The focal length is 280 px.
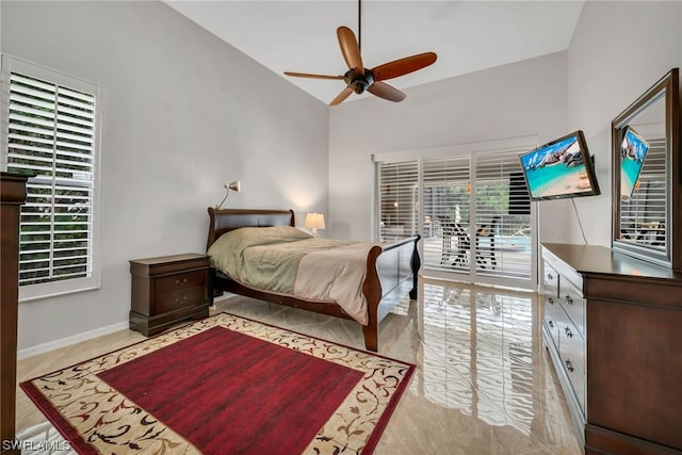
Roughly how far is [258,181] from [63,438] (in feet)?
11.3

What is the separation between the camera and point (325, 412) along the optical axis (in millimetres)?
1604

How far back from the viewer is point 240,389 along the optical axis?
1812mm

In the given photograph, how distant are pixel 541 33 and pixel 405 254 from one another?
3.37m

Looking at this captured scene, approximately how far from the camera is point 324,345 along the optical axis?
244cm

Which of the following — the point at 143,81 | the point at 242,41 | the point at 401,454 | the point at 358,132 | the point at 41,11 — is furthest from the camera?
the point at 358,132

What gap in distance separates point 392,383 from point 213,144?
11.2ft

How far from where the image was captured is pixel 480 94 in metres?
4.52

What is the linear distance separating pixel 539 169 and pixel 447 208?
1.97 metres

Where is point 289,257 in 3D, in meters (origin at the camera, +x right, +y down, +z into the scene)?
(-0.53, 0.31, 2.83)

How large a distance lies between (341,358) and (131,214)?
8.26 feet

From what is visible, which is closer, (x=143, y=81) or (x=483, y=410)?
(x=483, y=410)

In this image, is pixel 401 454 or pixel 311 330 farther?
pixel 311 330

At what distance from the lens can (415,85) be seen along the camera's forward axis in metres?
5.00

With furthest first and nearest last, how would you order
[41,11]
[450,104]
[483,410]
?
1. [450,104]
2. [41,11]
3. [483,410]

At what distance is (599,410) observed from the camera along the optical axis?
1233 millimetres

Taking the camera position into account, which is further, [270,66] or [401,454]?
[270,66]

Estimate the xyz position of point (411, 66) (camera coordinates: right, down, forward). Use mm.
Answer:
(672, -1526, 2623)

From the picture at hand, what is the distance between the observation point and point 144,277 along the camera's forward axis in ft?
8.69

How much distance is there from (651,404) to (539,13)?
3972mm

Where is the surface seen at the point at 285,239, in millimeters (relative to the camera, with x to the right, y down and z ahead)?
(-774, 162, 3826)

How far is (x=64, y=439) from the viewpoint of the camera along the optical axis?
4.54ft

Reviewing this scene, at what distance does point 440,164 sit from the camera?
16.1 ft
